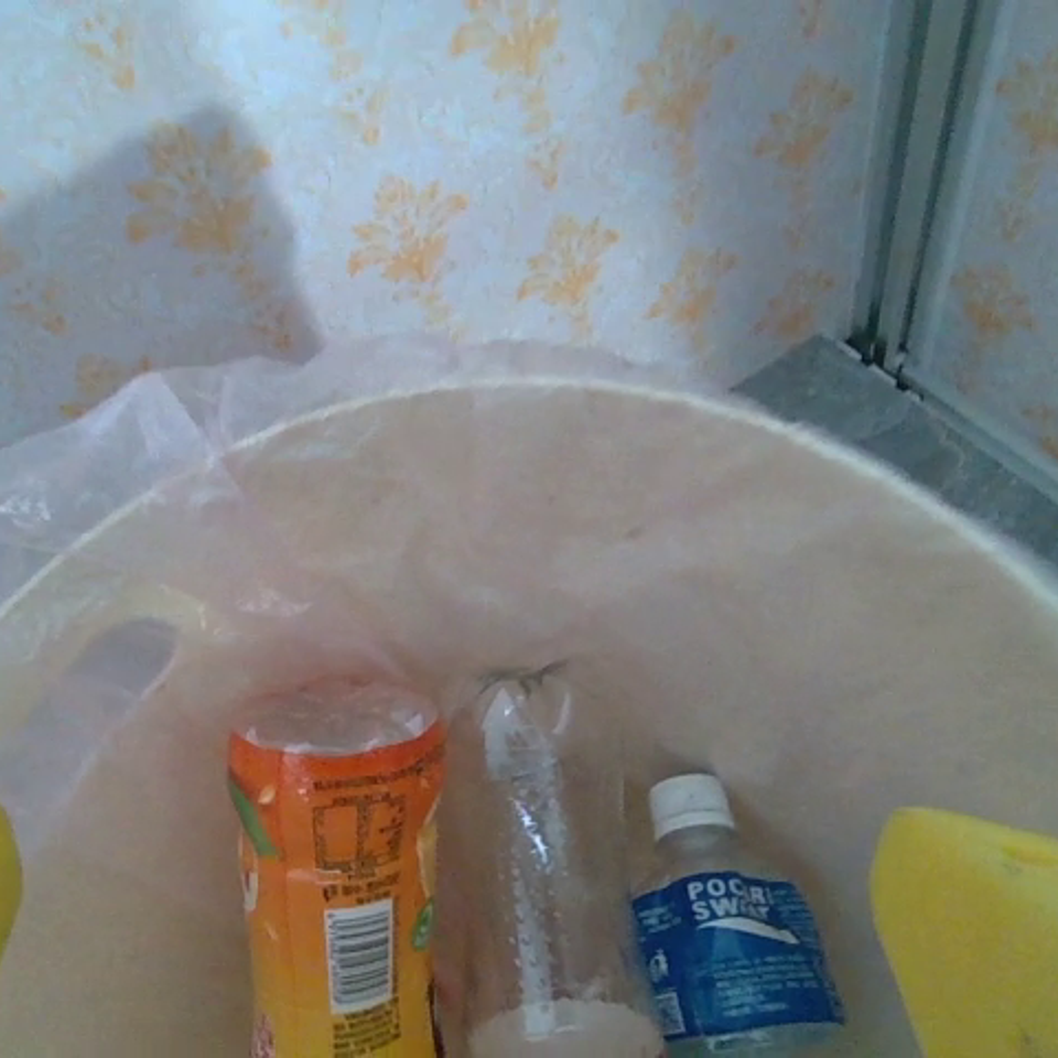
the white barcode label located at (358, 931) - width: 18 millimetres
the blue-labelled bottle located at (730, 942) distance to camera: 278 millimetres
